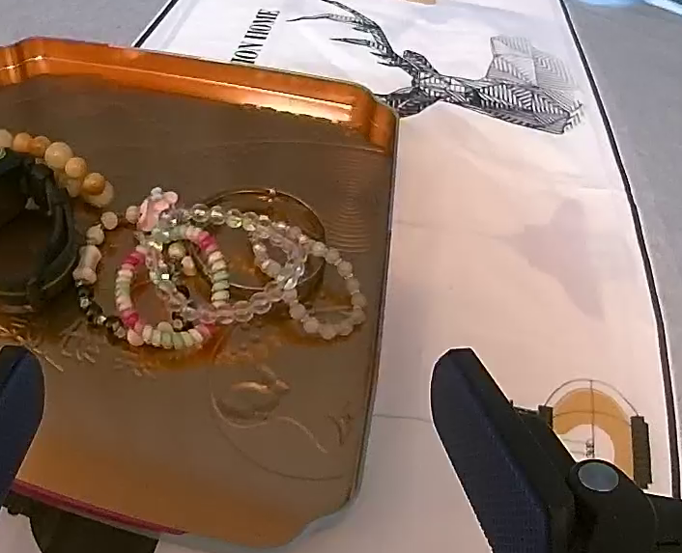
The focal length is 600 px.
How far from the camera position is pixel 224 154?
29.9 centimetres

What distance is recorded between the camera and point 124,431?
20.1 centimetres

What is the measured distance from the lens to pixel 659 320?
0.891ft

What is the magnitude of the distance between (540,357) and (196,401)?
14.5 centimetres

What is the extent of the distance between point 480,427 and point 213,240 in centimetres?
16.6

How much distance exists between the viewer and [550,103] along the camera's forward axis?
1.239ft

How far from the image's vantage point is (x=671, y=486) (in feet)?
0.709

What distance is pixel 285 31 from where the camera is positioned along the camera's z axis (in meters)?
0.388

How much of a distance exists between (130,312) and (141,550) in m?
0.093

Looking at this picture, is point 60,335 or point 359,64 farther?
point 359,64

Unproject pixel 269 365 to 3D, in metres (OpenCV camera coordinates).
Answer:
(-0.027, 0.035, 0.229)

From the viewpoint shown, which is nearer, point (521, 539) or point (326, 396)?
point (521, 539)

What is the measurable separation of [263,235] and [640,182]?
24.1cm

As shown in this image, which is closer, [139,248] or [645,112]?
[139,248]

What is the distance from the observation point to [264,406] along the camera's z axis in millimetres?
218

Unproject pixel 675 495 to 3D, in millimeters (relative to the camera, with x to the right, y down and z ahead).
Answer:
(146, 97, 214)

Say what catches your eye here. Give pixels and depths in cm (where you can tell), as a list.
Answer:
- white printed runner [503,235]: 29.2 cm
- copper tray [310,437]: 21.3 cm
- tan bead bracelet [69,162]

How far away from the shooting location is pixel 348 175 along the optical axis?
0.994ft
